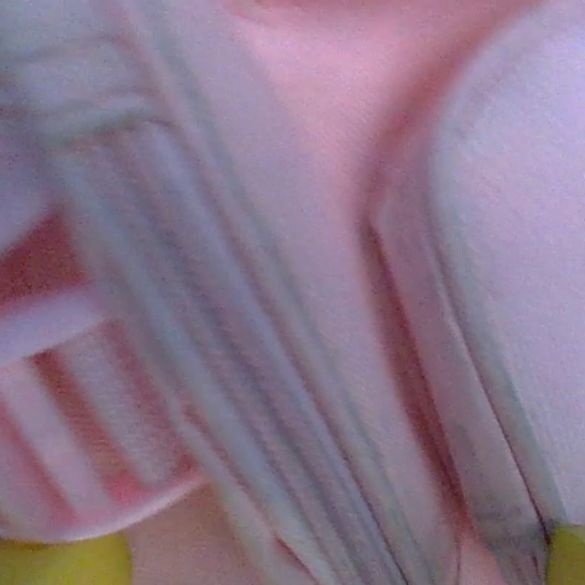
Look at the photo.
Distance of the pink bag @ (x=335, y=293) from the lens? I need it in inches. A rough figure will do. Approximately 3in.
